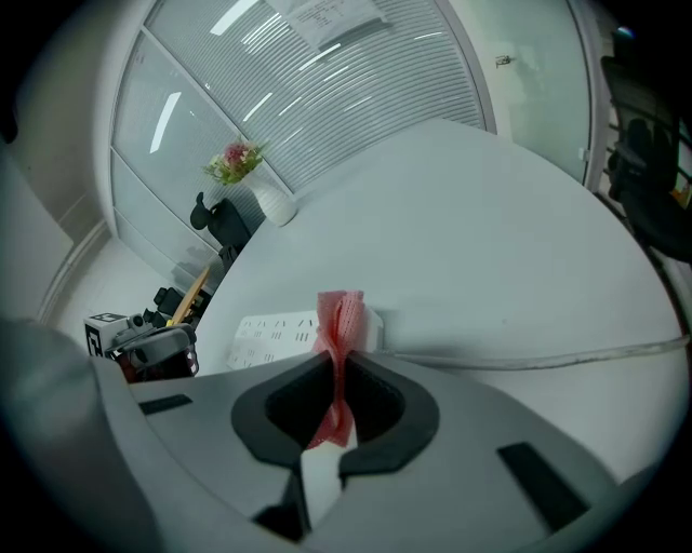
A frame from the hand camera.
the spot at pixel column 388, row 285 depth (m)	0.18
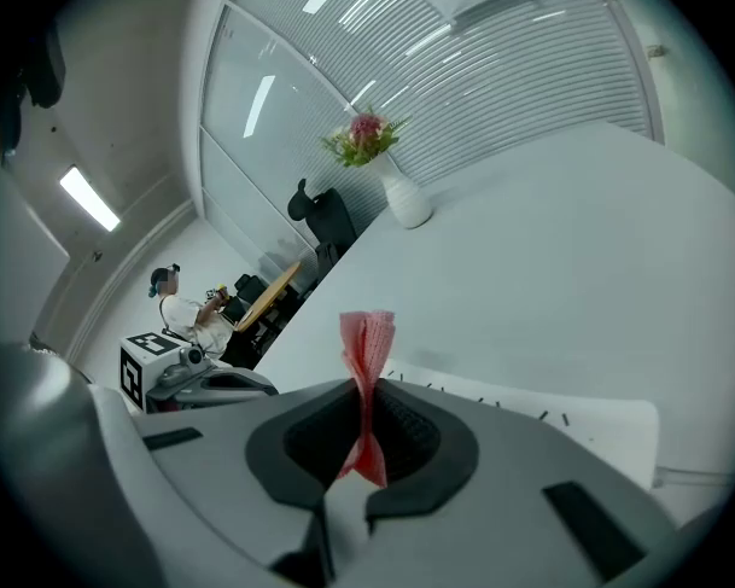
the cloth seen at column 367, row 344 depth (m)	0.10
